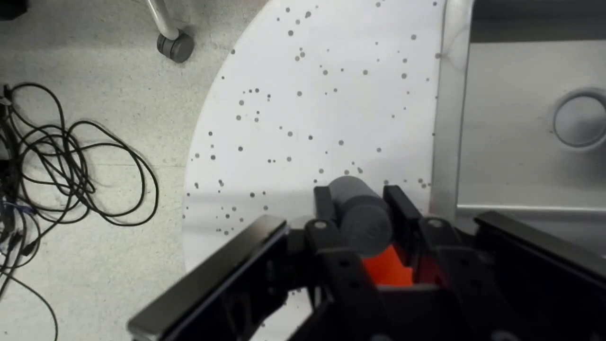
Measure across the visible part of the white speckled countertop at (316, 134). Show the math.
Actual span ≈ 14.8 cm
Opposite edges: (194, 134), (432, 134)
Span in the image = 432 - 194 = 238 px
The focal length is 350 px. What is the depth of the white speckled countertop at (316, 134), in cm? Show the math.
Depth = focal length × actual span / span in the image = 350 × 14.8 / 238 = 21.8 cm
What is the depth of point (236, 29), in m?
0.743
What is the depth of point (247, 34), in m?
0.209
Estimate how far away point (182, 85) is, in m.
0.775
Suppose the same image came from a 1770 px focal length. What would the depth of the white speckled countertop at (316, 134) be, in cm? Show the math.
Depth = focal length × actual span / span in the image = 1770 × 14.8 / 238 = 110.1 cm
